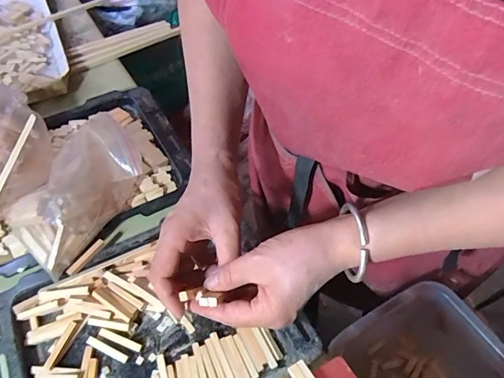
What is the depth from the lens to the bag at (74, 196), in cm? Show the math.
Opposite edges: (132, 136), (26, 248)
Real size across the view ~ 20.7 cm
Apparent size = sqrt((132 - 26)**2 + (248 - 136)**2) = 154 px
Focal length ~ 380 px
Distance from the camera = focal length * real size / apparent size = 380 * 20.7 / 154 = 51.1 cm
